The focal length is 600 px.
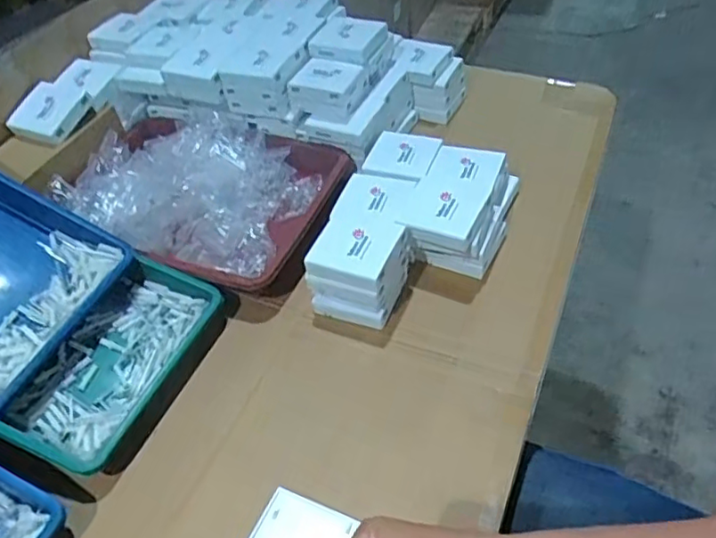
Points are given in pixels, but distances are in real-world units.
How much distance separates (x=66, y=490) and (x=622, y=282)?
1.49 m

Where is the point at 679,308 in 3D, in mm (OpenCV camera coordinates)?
(877, 108, 1645)

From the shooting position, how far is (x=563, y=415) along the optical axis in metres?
1.36

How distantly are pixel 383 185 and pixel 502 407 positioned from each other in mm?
295

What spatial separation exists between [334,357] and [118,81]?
1.704 feet

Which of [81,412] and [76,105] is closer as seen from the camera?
[81,412]

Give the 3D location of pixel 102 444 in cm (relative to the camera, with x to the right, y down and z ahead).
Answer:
(-24.4, 16.7, 57.8)

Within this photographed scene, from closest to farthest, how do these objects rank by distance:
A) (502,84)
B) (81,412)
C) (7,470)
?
1. (7,470)
2. (81,412)
3. (502,84)

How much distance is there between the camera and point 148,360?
649 millimetres

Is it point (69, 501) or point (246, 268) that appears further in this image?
point (246, 268)

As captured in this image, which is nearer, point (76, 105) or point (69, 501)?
point (69, 501)

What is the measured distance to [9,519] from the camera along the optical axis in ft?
1.74

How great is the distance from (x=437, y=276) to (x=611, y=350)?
0.96 metres

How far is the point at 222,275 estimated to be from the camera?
684mm

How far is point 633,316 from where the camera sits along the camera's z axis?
62.97 inches

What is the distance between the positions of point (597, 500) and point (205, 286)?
0.45m

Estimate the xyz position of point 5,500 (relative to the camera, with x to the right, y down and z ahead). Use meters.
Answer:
(-0.317, 0.208, 0.543)

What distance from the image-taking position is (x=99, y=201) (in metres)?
0.76

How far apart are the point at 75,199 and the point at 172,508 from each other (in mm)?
404

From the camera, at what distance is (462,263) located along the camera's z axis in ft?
2.27

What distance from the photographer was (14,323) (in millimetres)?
631

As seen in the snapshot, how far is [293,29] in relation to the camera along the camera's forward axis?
2.698 ft

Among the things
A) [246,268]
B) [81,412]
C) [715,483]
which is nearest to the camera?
[81,412]
